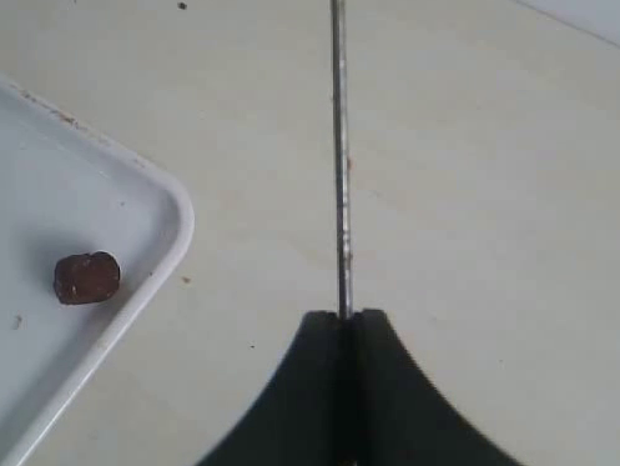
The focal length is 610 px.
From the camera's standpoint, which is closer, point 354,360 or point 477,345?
point 354,360

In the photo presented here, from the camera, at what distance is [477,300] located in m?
0.282

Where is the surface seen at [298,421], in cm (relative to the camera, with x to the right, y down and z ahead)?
(-0.1, 2.4, 8.2)

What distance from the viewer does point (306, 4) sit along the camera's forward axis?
34.6 centimetres

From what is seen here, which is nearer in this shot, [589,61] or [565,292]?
[565,292]

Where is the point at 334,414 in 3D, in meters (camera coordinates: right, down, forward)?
(0.004, 0.027, 0.094)

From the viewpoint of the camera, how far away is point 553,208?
30.1 centimetres

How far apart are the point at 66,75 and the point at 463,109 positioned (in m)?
0.208

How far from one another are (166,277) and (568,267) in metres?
0.185

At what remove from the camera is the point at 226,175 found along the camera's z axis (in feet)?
0.990

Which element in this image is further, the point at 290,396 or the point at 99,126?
the point at 99,126

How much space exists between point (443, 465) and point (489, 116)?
278mm

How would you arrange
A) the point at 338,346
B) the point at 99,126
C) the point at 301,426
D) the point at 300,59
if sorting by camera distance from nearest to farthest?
the point at 301,426 < the point at 338,346 < the point at 99,126 < the point at 300,59

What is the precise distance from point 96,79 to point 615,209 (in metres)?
0.272

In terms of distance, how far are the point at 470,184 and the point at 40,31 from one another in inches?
9.49

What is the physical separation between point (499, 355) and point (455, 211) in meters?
0.070

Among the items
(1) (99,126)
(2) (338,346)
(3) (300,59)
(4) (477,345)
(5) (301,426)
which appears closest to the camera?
(5) (301,426)

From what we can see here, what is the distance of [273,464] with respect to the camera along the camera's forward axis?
7.2cm

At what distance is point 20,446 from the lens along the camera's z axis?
9.69 inches

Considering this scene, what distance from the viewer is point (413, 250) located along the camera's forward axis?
29.0 centimetres

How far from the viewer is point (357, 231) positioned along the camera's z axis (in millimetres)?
293

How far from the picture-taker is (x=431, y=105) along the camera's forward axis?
1.058 ft

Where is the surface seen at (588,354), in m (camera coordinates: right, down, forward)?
(0.123, 0.053, 0.274)
